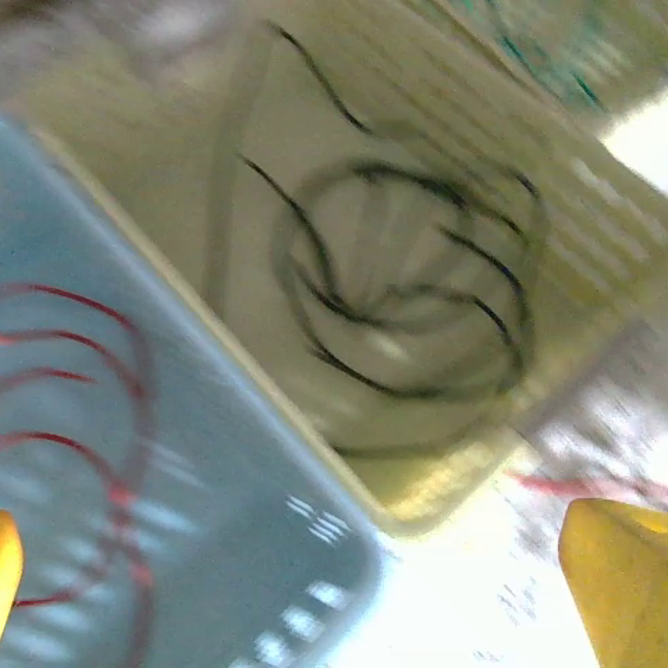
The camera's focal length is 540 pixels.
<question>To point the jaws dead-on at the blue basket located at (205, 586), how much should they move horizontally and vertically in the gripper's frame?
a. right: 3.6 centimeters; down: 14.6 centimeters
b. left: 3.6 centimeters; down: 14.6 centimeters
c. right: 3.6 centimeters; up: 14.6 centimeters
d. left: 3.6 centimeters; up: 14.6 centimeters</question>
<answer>b.</answer>
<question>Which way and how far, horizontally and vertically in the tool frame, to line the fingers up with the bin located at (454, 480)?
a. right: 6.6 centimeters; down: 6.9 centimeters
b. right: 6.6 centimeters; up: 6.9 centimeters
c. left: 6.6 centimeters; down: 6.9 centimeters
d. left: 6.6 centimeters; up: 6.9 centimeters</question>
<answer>a.</answer>
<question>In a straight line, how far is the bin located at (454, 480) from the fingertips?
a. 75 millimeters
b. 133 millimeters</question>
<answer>b.</answer>
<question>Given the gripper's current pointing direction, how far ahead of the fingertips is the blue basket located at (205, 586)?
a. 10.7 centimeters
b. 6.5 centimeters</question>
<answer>a.</answer>
